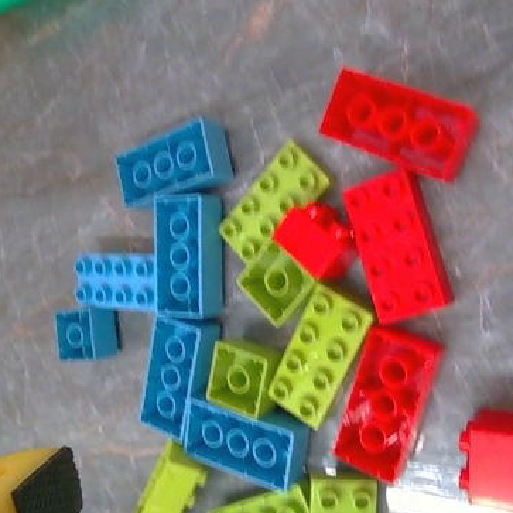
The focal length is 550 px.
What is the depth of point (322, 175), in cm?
27.1
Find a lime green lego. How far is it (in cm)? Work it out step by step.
Position in the image: (334, 325)
Opposite edges: (290, 412), (347, 298)
Span in the image = sqrt((347 - 290)**2 + (412 - 298)**2) = 127 px
Real span ~ 6.4 cm
Depth = focal length * real span / span in the image = 550 * 6.4 / 127 = 27.7 cm
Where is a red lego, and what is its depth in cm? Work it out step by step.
Position in the image: (403, 125)
Opposite edges: (329, 100), (466, 148)
Span in the image = sqrt((466 - 329)**2 + (148 - 100)**2) = 145 px
Real span ~ 6.6 cm
Depth = focal length * real span / span in the image = 550 * 6.6 / 145 = 25.0 cm
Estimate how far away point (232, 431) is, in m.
0.282
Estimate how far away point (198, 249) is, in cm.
28.9
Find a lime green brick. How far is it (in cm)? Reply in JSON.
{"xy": [344, 503], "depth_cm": 26.5}
